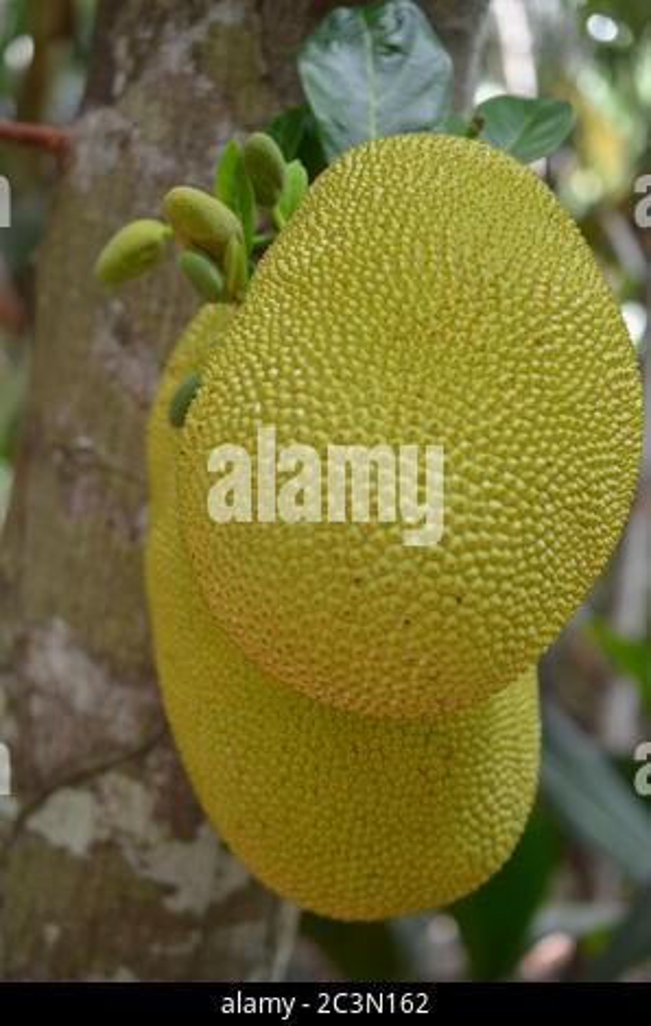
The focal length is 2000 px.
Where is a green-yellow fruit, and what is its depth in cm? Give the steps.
Location: (322, 756)
Opposite edges: (151, 415), (457, 896)
Apparent size = √((457 - 151)² + (896 - 415)²) = 570 px
True size ≈ 32.4 cm
Distance = focal length · true size / apparent size = 2000 · 32.4 / 570 = 113.7 cm
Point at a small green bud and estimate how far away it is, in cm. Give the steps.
Location: (202, 219)
Opposite edges: (167, 195), (239, 239)
Apparent size = √((239 - 167)² + (239 - 195)²) = 84 px
True size ≈ 4.6 cm
Distance = focal length · true size / apparent size = 2000 · 4.6 / 84 = 109.5 cm
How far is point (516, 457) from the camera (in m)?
0.97
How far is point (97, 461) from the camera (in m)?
1.39
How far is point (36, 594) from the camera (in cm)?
141.1
